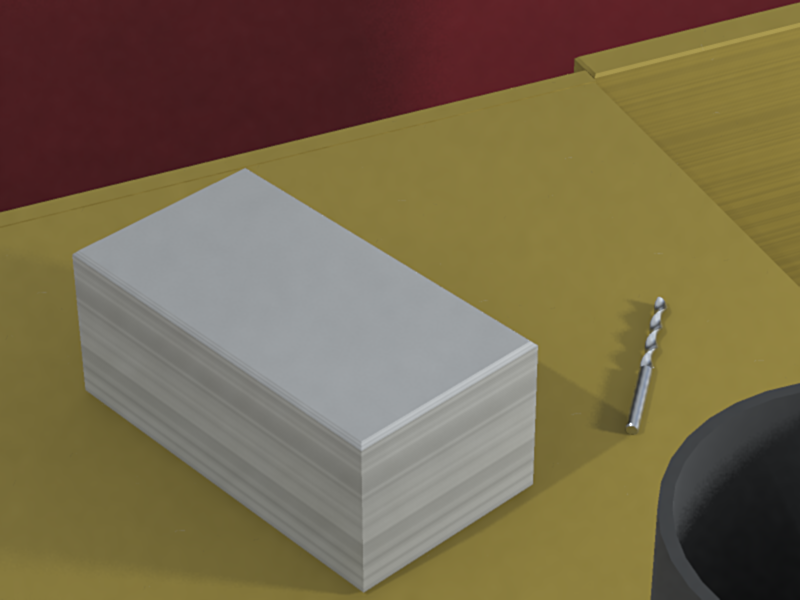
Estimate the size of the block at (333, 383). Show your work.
True size ≈ 12.5 cm
Edges: (121, 229), (499, 504)
Size in the image = sqrt((499 - 121)^2 + (504 - 229)^2) = 467 px
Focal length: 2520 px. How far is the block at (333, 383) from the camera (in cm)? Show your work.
Distance = focal length * true size / size in the image = 2520 * 12.5 / 467 = 67.5 cm
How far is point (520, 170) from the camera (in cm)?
78.6
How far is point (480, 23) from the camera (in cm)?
141.3
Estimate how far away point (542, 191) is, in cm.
77.7
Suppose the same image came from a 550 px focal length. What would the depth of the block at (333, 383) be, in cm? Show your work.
Distance = focal length * true size / size in the image = 550 * 12.5 / 467 = 14.7 cm
